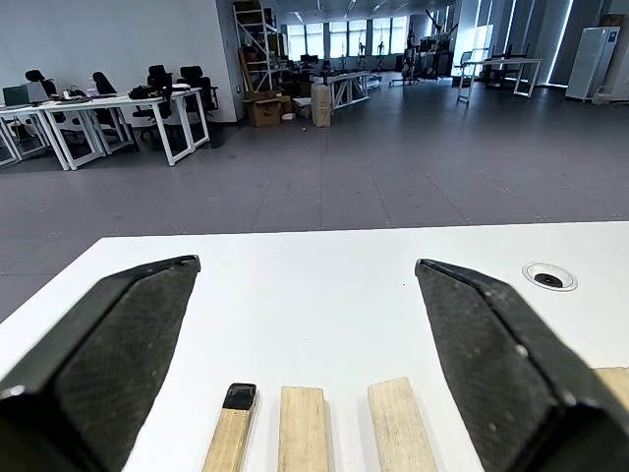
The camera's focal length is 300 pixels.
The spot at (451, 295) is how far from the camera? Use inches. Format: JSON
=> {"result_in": 3.0}
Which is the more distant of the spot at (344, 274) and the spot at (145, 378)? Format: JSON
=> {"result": "spot at (344, 274)"}
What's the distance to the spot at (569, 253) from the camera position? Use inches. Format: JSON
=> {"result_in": 16.6}
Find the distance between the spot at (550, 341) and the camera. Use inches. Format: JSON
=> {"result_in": 2.1}
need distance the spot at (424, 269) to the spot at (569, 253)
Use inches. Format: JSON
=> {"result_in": 18.2}
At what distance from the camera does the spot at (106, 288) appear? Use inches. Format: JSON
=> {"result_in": 2.5}
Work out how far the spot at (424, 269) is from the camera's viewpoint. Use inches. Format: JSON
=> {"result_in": 3.6}
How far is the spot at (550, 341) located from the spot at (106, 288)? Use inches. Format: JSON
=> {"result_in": 3.5}
